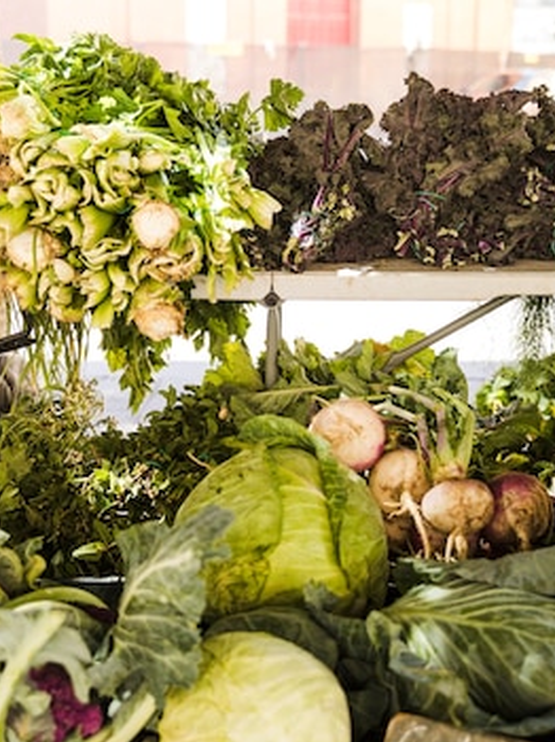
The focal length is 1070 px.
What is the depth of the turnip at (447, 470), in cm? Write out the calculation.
Endpoints: (436, 391), (460, 559)
Actual size ≈ 33.6 cm
Size in the image = sqrt((460 - 436)^2 + (559 - 391)^2) = 170 px
Depth = focal length * actual size / size in the image = 1070 * 33.6 / 170 = 211.5 cm
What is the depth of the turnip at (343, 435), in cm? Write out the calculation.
Endpoints: (324, 404), (379, 460)
Actual size ≈ 16.6 cm
Size in the image = sqrt((379 - 324)^2 + (460 - 404)^2) = 78 px
Depth = focal length * actual size / size in the image = 1070 * 16.6 / 78 = 227.7 cm
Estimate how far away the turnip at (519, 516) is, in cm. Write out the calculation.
Endpoints: (519, 472), (519, 551)
Actual size ≈ 15.7 cm
Size in the image = 551 - 472 = 79 px
Depth = focal length * actual size / size in the image = 1070 * 15.7 / 79 = 212.6 cm
